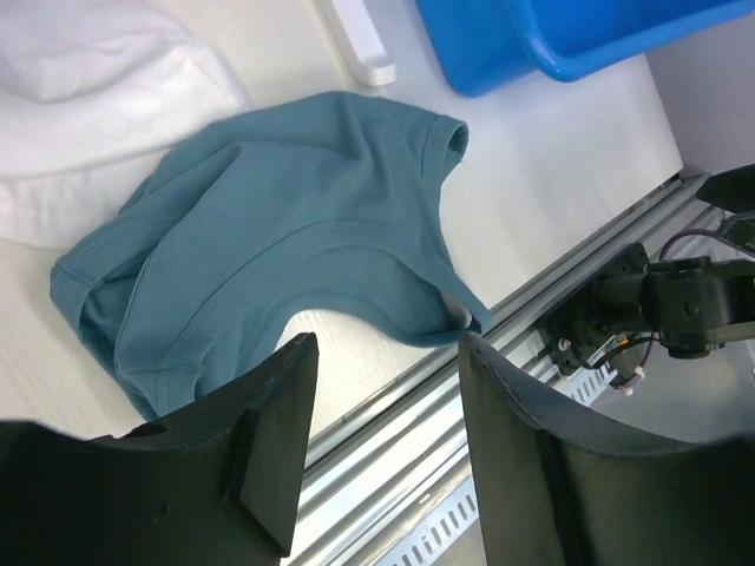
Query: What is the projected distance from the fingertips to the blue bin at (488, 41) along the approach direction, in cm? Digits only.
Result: 30.2
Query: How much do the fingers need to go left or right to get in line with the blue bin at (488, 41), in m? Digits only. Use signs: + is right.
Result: 0.080
